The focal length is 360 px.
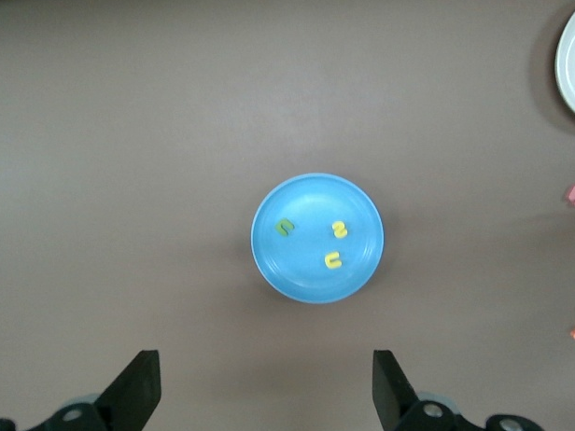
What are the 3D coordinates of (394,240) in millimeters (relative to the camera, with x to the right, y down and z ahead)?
(166, 39, 561)

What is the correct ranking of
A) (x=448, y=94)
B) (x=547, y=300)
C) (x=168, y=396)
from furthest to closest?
(x=168, y=396) > (x=547, y=300) > (x=448, y=94)

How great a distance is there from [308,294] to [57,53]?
20.59 inches

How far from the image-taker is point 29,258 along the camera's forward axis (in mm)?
586

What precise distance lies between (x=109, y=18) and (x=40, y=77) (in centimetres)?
13.9

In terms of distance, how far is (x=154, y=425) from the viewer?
0.62 meters

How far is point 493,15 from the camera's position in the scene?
51.3 centimetres

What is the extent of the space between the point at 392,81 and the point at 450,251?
27.3 cm

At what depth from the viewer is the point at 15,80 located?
54.8cm

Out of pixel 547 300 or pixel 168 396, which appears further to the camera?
pixel 168 396

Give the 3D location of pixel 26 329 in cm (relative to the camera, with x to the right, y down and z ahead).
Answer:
(-43.9, 19.2, 60.3)

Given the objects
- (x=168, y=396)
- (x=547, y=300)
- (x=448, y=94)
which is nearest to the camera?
(x=448, y=94)

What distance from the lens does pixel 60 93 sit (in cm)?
54.9

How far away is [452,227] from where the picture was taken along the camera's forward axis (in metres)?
0.56

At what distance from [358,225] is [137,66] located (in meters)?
0.41

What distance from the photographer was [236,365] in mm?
599

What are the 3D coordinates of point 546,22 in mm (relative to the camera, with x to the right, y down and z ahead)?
(369, -274, 513)

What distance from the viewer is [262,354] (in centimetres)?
59.5

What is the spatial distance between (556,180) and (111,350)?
76.1cm

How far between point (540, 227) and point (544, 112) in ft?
0.56

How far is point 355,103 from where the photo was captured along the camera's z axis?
0.54 meters

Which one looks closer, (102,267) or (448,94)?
(448,94)

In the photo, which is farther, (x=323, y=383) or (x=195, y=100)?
(x=323, y=383)
